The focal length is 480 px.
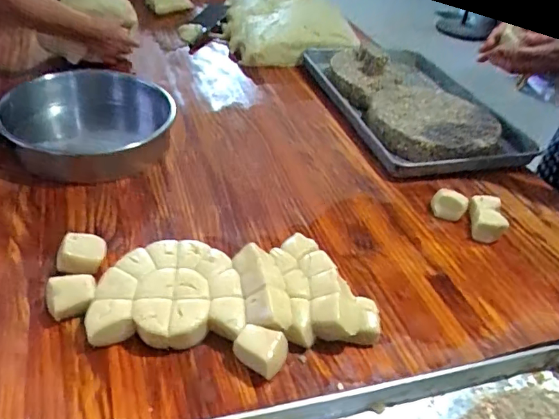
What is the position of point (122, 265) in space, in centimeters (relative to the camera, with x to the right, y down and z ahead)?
(-22.4, 8.0, 68.7)

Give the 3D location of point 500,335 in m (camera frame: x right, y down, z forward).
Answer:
(0.338, 0.192, 0.733)

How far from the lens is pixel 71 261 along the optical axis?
27.96 inches

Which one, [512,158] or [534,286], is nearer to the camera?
[534,286]

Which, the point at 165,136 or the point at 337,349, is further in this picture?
the point at 165,136

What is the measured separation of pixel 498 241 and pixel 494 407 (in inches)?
15.06

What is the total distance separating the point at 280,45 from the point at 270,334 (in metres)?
1.032

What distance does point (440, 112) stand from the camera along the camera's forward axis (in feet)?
3.796

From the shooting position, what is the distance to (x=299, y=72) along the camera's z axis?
151.0 centimetres

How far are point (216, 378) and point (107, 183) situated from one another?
17.65 inches

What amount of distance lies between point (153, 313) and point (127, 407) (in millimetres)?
118

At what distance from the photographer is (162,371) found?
24.23 inches

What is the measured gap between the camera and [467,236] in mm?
907

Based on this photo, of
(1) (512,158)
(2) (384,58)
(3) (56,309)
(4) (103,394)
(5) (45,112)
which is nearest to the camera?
(4) (103,394)

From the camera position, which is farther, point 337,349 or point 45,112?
point 45,112

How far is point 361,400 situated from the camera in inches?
24.43

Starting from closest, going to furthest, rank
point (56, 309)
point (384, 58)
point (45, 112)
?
point (56, 309) → point (45, 112) → point (384, 58)

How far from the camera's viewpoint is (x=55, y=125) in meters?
1.014

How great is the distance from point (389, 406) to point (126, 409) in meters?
0.336

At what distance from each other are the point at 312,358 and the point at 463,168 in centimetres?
61.4

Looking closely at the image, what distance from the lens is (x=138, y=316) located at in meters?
0.629

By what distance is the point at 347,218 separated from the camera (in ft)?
2.931

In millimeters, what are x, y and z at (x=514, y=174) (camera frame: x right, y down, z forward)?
(570, -85, 1162)
